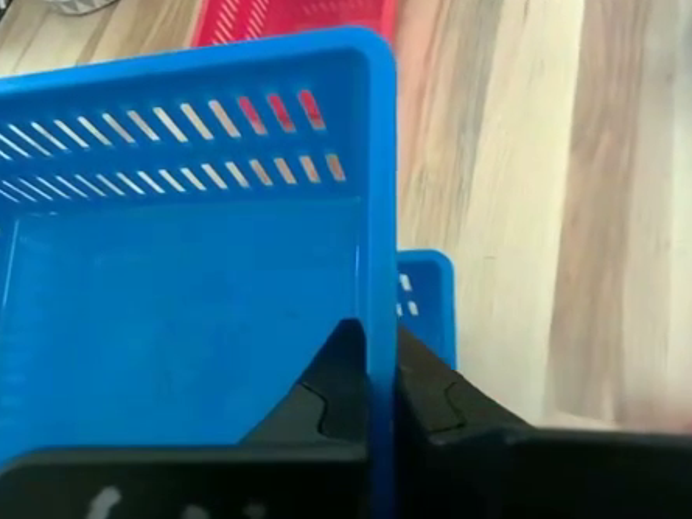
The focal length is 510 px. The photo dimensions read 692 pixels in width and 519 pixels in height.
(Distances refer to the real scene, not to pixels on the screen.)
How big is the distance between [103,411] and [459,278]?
0.168 meters

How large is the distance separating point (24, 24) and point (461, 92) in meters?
0.414

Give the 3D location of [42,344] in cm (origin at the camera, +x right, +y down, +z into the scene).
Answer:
(-10.0, 2.8, 16.0)

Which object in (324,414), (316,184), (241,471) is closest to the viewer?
(241,471)

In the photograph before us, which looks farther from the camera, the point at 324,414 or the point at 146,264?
the point at 146,264

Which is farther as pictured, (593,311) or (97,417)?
(593,311)

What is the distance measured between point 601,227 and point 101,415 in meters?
0.224

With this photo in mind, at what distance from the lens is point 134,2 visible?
1.347 ft

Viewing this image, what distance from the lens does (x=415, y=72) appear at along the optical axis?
12.10 inches

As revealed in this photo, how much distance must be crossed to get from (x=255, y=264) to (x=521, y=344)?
0.137 metres

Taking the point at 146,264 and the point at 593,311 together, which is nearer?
the point at 146,264

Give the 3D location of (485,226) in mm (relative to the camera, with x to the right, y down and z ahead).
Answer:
(69, -17, 258)

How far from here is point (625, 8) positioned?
29.1 centimetres

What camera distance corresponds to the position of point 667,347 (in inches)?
8.62

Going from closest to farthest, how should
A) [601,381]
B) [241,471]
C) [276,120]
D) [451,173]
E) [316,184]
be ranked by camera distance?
1. [241,471]
2. [276,120]
3. [316,184]
4. [601,381]
5. [451,173]

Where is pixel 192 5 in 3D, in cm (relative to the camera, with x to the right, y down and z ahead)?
(-12.2, -20.2, 38.9)

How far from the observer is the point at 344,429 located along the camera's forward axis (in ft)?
0.201

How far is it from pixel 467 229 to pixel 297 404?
206mm

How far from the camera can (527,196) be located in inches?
10.22

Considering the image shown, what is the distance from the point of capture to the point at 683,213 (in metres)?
0.239

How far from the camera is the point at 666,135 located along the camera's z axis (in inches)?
10.05

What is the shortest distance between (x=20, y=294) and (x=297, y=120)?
0.118 m

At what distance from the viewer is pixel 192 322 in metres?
0.152
